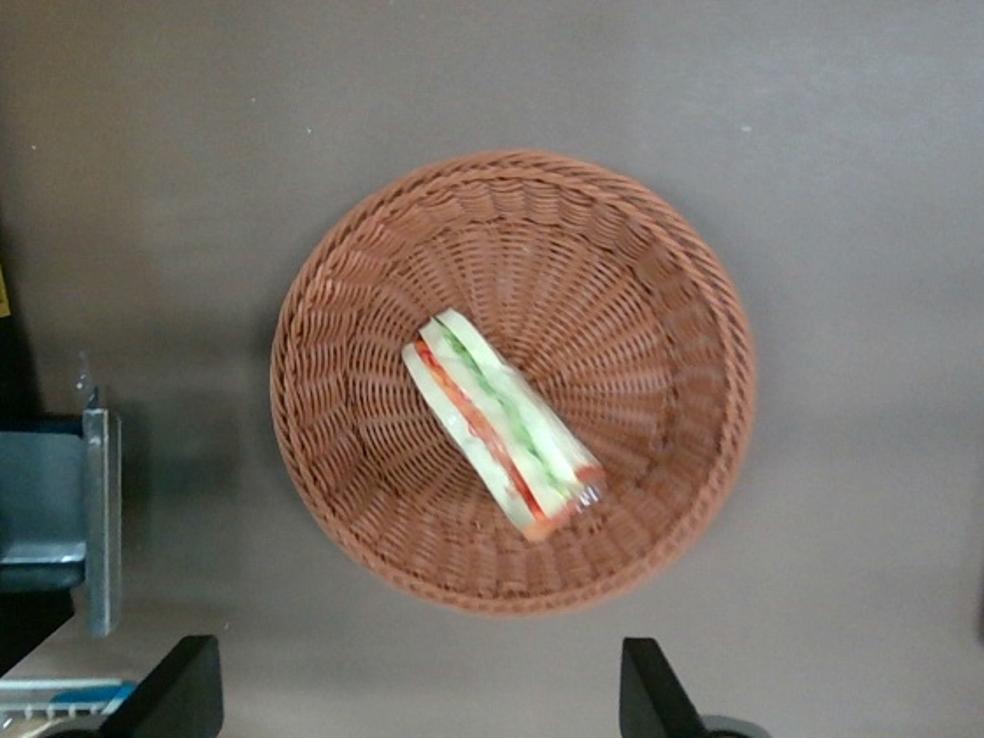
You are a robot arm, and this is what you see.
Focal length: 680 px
1. would sliding the basket weave to the right take it further from the gripper? (yes/no)
yes
2. State which side of the image the sandwich should be moved toward to align with the gripper.
left
3. In the photo, compared with the sandwich, is the basket weave down or up?
up
